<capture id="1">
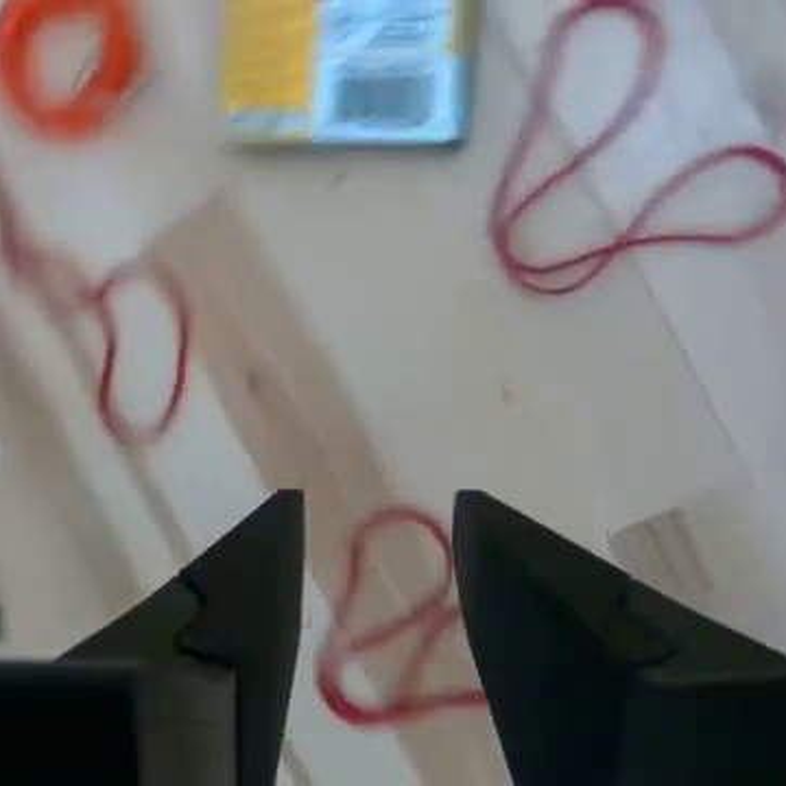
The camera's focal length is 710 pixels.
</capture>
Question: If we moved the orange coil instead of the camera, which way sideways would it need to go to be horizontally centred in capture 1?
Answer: right

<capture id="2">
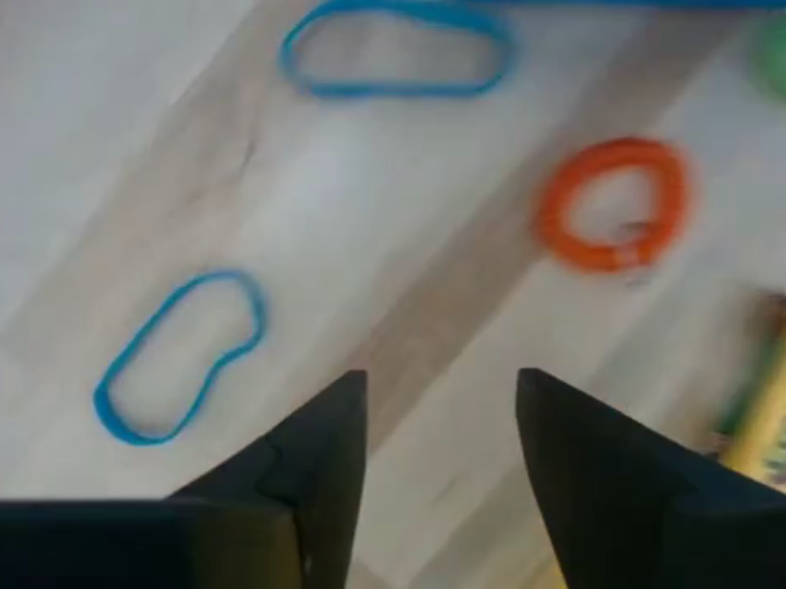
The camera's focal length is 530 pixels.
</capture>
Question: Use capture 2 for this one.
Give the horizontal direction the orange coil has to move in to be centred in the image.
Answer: left

